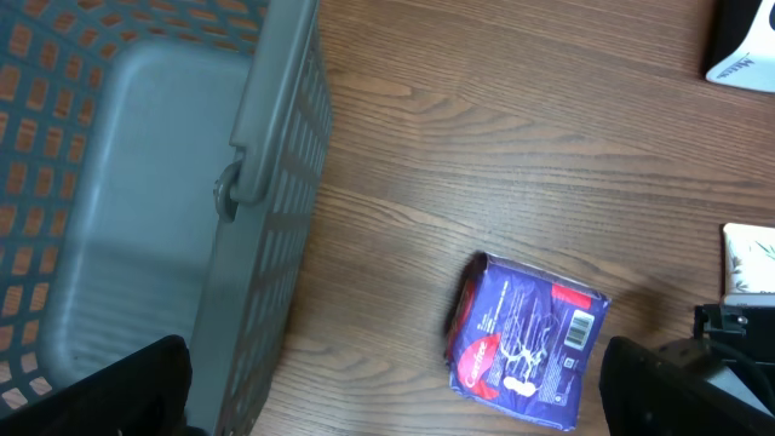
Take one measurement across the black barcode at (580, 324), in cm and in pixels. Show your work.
True size ≈ 3.2 cm
Edge pixels: (573, 347), (585, 312)
Apparent size = √((585 − 573)² + (347 − 312)²) = 37 px
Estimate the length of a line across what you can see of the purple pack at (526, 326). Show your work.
True size ≈ 13.0 cm
Edge pixels: (502, 411), (543, 271)
Apparent size = √((543 − 502)² + (411 − 271)²) = 146 px
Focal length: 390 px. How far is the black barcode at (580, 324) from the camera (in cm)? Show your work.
Depth = focal length × true size ÷ apparent size = 390 × 3.2 ÷ 37 = 33.7 cm
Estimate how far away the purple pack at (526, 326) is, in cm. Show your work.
Depth = focal length × true size ÷ apparent size = 390 × 13.0 ÷ 146 = 34.7 cm
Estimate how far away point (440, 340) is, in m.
0.408
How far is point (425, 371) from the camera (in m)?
0.408
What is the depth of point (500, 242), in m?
0.409
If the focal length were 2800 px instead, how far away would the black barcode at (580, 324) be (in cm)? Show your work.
Depth = focal length × true size ÷ apparent size = 2800 × 3.2 ÷ 37 = 242.2 cm
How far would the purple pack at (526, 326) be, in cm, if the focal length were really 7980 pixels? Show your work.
Depth = focal length × true size ÷ apparent size = 7980 × 13.0 ÷ 146 = 710.5 cm
